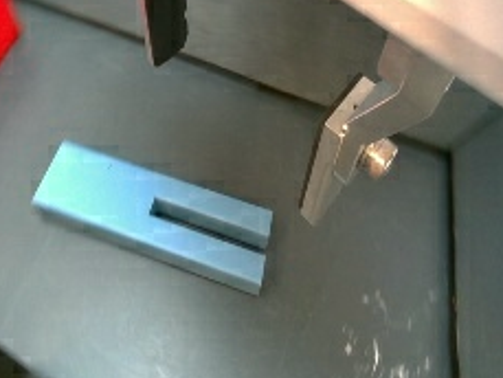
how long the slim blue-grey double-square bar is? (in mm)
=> 148 millimetres.
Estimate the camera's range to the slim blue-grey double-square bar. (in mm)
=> 227 millimetres.
